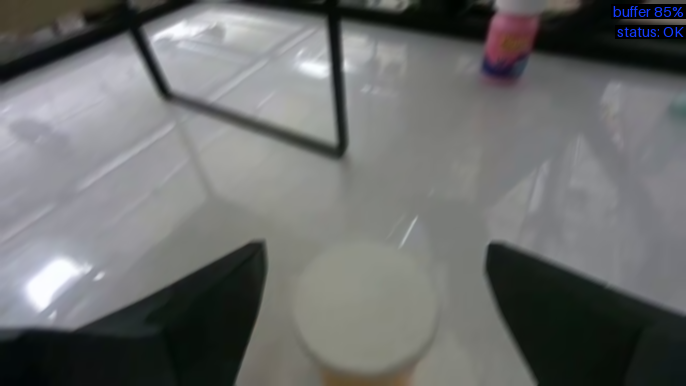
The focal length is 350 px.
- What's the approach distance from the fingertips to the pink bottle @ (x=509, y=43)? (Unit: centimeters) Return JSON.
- {"result_cm": 21.8}
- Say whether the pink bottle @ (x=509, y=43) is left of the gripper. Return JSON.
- {"result": false}
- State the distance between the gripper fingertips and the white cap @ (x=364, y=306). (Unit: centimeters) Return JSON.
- {"result_cm": 1.6}
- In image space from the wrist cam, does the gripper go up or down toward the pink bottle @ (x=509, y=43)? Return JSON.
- {"result": "up"}
